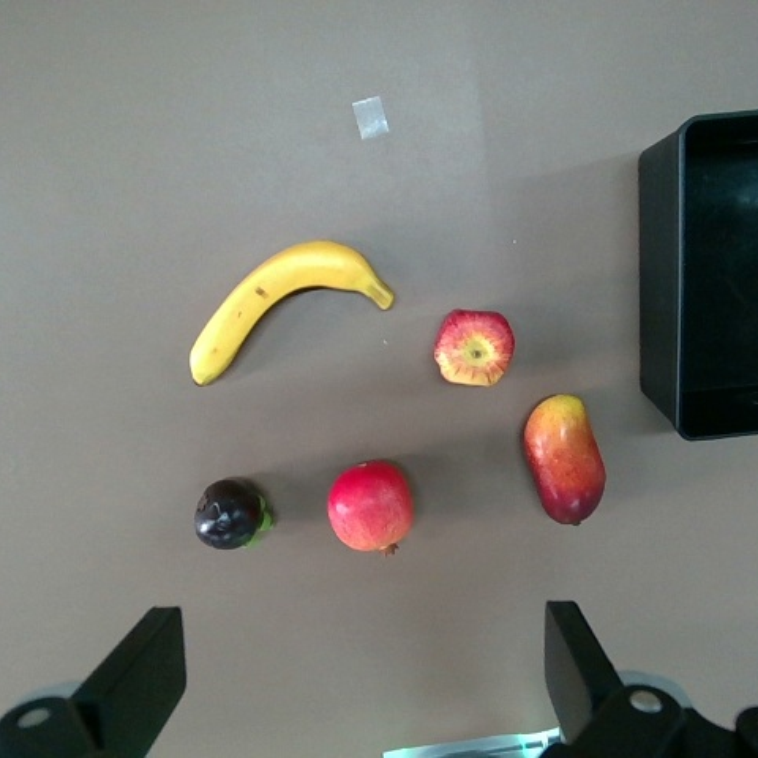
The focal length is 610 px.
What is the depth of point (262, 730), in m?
0.662
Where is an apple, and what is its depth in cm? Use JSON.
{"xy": [474, 346], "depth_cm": 49.8}
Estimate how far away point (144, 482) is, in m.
0.585
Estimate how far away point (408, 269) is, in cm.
53.9
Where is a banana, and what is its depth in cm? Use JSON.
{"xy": [310, 264], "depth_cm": 50.5}
